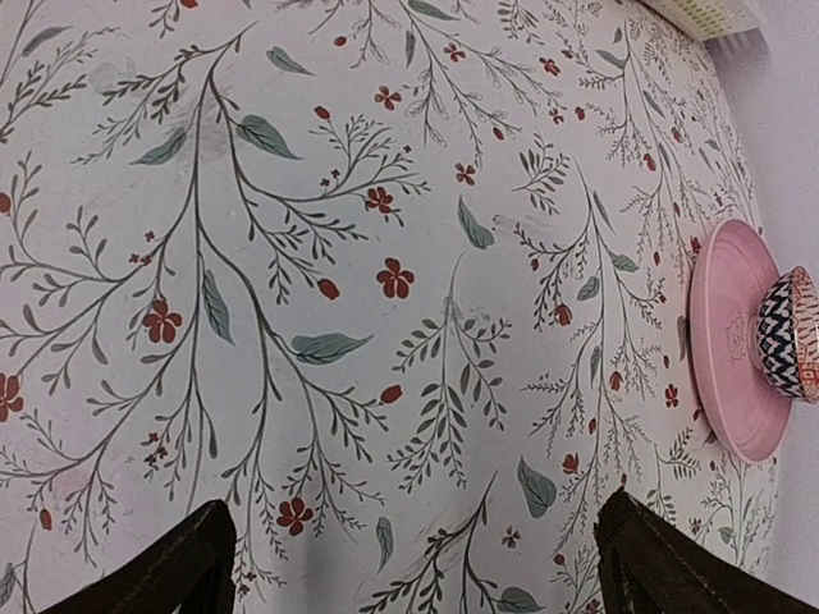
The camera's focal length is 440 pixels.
how far should the hand go to the side and up or down to be in front of the floral table cover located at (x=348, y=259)
Measure in centimeters. No need to be exact.
3 centimetres left and 3 centimetres up

